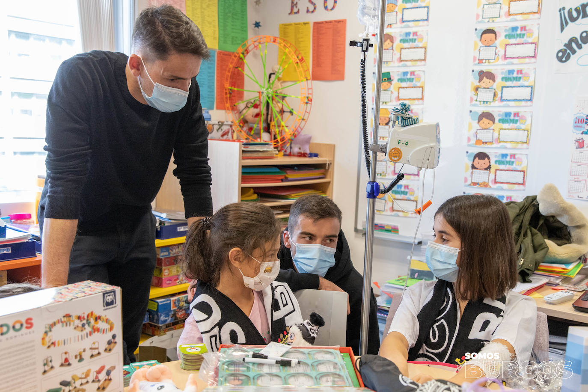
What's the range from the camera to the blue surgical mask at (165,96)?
Somewhere near 6.0 feet.
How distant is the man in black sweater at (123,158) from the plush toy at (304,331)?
They're about 2.1 feet apart.
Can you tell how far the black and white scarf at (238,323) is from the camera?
The camera is 5.7 feet from the black and white scarf at (238,323).
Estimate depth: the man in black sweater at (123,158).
I'd say 6.2 feet.
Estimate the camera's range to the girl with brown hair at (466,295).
6.2 feet, roughly.
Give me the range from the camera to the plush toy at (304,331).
I'd estimate 5.7 feet.
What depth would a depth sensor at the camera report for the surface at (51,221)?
Around 5.4 feet.
